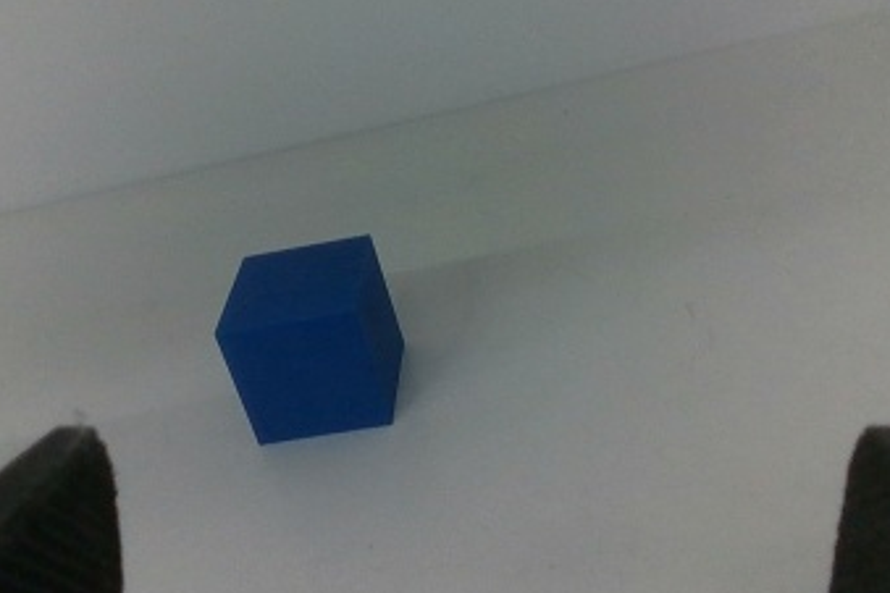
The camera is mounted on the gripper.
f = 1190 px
Input: How long is a straight line from the fingertips to the blue block, in cm? Number only.
Output: 28
